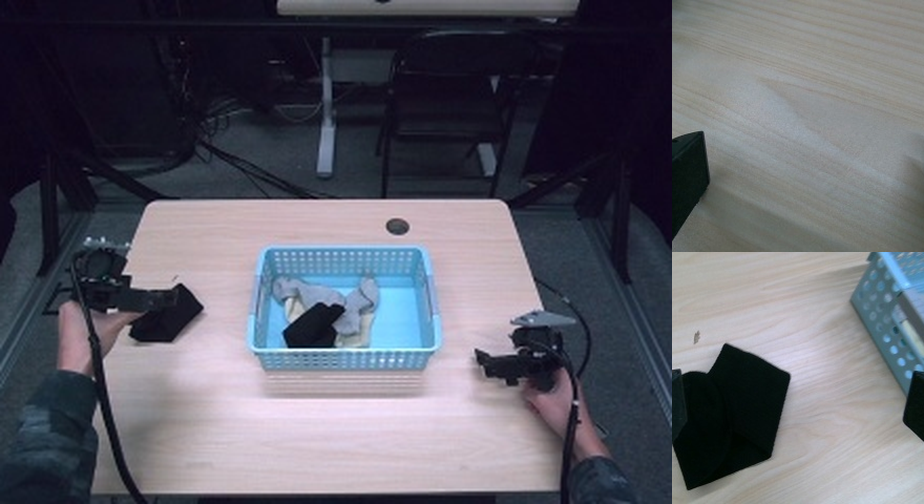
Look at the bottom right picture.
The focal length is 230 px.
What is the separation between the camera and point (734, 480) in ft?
0.637

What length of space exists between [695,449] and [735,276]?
20.4 cm

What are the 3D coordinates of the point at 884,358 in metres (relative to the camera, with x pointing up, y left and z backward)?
(0.022, -0.099, -0.271)

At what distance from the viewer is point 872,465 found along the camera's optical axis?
225 millimetres

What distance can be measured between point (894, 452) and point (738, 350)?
185mm

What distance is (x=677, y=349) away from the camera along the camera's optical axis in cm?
22.5

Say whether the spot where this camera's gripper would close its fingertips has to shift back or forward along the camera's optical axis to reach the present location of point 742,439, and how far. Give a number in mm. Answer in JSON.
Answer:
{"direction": "forward", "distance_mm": 93}

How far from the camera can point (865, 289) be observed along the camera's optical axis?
261 mm

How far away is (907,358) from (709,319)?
0.700 ft

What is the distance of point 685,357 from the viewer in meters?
0.223

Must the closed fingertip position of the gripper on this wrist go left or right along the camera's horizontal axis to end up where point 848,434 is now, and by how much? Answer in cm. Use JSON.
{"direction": "right", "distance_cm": 5.0}

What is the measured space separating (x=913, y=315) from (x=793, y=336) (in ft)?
0.391

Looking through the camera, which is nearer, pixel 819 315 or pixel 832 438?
pixel 832 438

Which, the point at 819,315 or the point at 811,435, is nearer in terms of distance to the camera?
the point at 811,435

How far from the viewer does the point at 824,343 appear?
0.866 ft

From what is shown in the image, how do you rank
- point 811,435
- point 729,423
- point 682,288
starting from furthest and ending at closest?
point 682,288, point 811,435, point 729,423

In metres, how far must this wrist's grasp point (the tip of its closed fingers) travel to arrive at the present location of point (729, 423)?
0.115

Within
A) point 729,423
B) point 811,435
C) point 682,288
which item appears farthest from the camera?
point 682,288

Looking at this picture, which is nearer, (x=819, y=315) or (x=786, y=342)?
(x=786, y=342)

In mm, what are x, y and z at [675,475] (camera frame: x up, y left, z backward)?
(-84, 104, -185)

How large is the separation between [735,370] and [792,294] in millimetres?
126

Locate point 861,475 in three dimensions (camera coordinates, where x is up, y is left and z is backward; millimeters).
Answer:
(-93, -59, -219)

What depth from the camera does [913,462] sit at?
0.773 feet

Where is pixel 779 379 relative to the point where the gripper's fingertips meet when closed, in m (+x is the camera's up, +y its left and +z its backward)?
(0.000, 0.019, -0.117)

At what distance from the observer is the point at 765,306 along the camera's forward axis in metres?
0.266

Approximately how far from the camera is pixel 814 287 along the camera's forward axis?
29.2 centimetres

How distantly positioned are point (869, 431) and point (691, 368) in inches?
7.49
